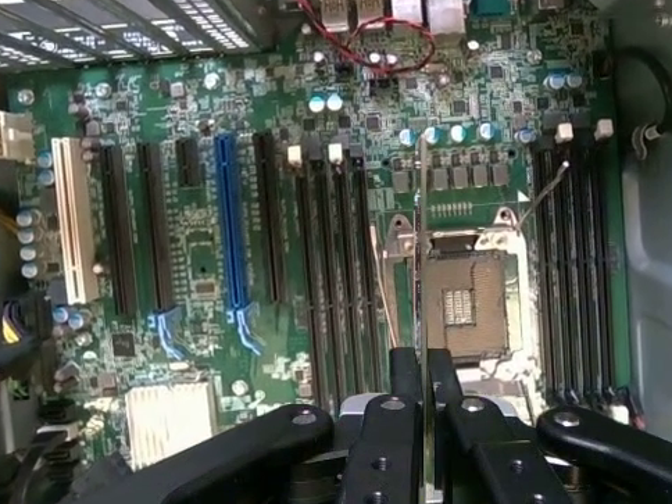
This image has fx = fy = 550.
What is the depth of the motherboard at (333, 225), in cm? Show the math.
Actual span ≈ 32.0 cm
Edge pixels: (24, 264), (620, 190)
Span in the image = √((620 - 24)² + (264 - 190)²) = 601 px
Depth = focal length × actual span / span in the image = 550 × 32.0 / 601 = 29.3 cm
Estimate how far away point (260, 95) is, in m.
0.292
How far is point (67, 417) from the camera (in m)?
0.293
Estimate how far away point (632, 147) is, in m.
0.282
